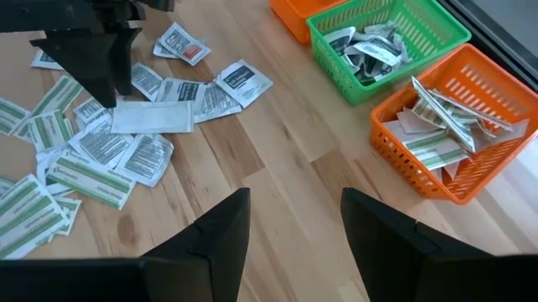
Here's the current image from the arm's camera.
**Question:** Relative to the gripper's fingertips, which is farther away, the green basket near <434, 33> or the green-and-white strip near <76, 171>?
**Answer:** the green basket

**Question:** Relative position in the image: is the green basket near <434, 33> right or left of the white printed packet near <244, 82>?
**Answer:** right

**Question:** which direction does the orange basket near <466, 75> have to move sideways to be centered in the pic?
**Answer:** left

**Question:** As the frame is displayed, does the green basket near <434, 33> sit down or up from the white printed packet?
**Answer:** up

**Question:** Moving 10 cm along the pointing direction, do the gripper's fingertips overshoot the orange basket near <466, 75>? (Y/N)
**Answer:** N

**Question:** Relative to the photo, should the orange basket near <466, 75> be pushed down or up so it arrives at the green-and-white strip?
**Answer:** down

